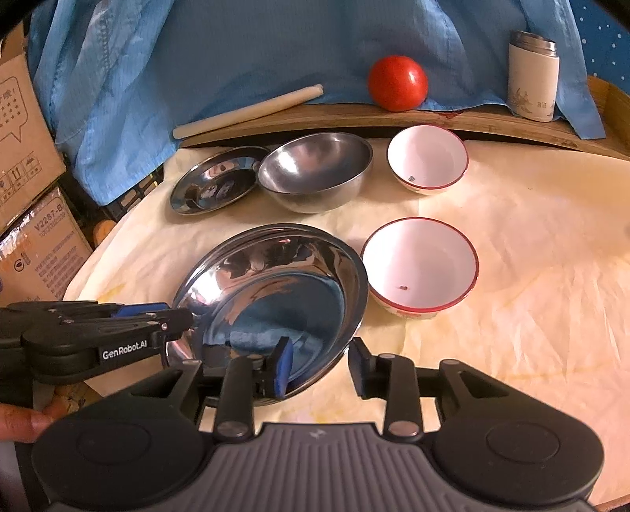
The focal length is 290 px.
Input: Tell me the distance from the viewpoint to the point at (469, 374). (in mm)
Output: 77 mm
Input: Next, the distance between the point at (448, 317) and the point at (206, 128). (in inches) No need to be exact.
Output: 16 in
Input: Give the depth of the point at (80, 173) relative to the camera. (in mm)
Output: 278 mm
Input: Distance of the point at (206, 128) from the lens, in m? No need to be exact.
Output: 0.37 m
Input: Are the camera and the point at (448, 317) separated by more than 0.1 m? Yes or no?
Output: yes
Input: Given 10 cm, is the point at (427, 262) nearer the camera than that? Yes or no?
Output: no
